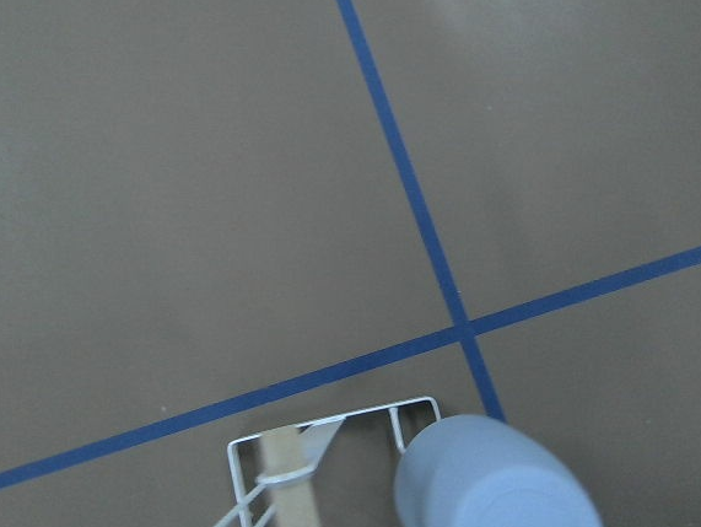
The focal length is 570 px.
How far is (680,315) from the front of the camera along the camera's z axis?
1.172ft

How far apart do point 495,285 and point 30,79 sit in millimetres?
372

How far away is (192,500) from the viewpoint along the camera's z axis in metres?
0.368

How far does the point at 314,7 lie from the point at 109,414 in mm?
319

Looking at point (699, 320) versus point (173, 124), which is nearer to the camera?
point (699, 320)

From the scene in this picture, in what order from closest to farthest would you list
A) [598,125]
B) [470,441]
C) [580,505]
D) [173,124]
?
[580,505] → [470,441] → [598,125] → [173,124]

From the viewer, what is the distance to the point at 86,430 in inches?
15.03

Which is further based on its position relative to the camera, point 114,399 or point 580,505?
point 114,399

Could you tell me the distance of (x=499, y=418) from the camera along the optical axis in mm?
359

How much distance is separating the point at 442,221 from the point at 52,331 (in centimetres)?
27.9

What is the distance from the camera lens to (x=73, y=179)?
16.16 inches

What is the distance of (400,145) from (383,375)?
15.5 cm

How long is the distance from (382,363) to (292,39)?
0.779ft

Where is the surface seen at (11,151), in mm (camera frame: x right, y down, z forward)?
(-251, -83, 419)

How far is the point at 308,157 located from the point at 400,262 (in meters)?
0.097

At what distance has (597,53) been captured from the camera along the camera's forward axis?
388 millimetres

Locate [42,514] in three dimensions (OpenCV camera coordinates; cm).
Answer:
(-20.5, 16.7, 37.6)

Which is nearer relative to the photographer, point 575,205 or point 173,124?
point 575,205

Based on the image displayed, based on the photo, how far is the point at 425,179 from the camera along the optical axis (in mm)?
386

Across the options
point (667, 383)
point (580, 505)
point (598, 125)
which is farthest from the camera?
point (598, 125)

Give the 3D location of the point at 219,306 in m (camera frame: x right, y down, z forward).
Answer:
(-0.089, 0.029, 0.386)

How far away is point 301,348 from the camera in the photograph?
0.377 m

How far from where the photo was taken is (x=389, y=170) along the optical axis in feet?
1.277
